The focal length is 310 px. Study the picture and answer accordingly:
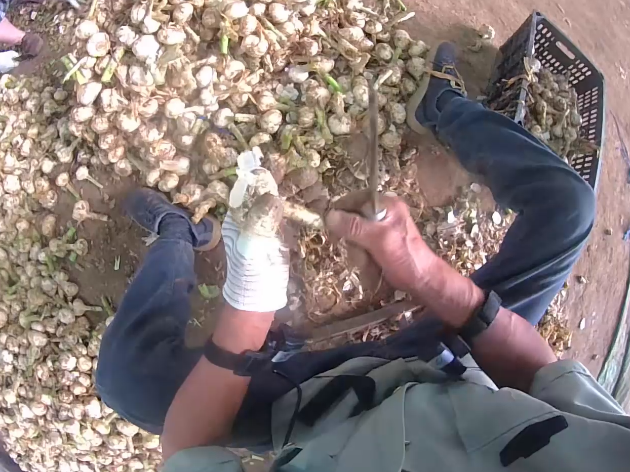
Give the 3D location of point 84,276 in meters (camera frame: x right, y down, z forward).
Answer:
(-0.684, 0.131, 0.742)

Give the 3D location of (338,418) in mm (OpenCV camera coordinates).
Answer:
(38, 246, 368)

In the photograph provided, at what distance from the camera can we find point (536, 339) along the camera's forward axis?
0.29m

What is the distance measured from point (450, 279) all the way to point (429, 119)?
48.0 centimetres

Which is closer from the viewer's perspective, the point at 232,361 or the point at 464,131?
the point at 232,361

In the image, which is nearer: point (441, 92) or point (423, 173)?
point (441, 92)

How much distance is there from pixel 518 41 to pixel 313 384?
0.95 metres

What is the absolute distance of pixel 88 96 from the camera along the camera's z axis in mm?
500

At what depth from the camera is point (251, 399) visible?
0.40 metres

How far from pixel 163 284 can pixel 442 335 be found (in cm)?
41.8

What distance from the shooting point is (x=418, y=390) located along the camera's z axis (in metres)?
0.30

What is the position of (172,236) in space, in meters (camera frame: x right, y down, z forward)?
(-0.286, 0.003, 0.582)

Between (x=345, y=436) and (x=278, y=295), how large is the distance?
0.16 m

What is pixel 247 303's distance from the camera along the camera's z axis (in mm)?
275

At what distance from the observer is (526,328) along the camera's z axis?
29.1 centimetres

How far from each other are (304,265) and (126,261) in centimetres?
48.8

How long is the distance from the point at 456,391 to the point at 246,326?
24.2cm

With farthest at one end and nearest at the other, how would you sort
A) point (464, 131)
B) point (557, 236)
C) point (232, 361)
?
1. point (464, 131)
2. point (557, 236)
3. point (232, 361)

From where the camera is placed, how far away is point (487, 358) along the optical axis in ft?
1.03

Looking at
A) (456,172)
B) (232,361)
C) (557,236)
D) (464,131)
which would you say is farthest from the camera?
(456,172)

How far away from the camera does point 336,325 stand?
0.73 m

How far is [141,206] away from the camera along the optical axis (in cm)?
66.5
